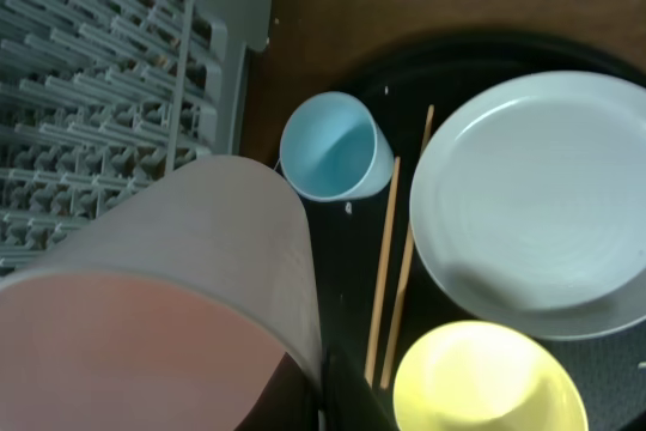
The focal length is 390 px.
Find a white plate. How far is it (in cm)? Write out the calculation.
Pixel: (558, 193)
Opposite edges: (556, 72), (556, 338)
Size in the image = 338 − 72 = 266 px
Actual size ≈ 19.2 cm
Depth = focal length × actual size ÷ size in the image = 390 × 19.2 ÷ 266 = 28.2 cm
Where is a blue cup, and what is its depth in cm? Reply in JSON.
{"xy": [337, 161], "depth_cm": 35.8}
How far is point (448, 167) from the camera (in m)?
0.318
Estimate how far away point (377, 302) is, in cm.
33.8
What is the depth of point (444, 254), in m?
0.317
